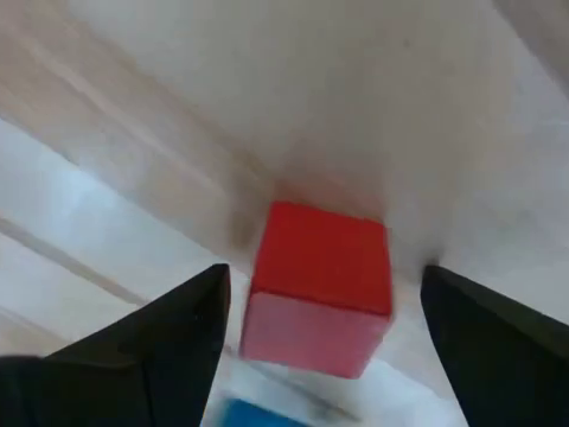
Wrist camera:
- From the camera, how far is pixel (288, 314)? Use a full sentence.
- In this image, the depth of pixel (288, 314) is roughly 3.5 in.
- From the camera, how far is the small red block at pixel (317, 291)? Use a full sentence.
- In this image, the depth of the small red block at pixel (317, 291) is roughly 3.4 in.
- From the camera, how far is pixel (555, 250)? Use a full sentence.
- In this image, the depth of pixel (555, 250) is roughly 4.0 in.
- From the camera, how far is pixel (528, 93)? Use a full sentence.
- In this image, the depth of pixel (528, 93) is roughly 3.0 in.
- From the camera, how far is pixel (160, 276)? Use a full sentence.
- In this image, the depth of pixel (160, 276) is roughly 5.5 in.
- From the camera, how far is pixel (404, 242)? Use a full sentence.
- In this image, the depth of pixel (404, 242) is roughly 4.3 in.
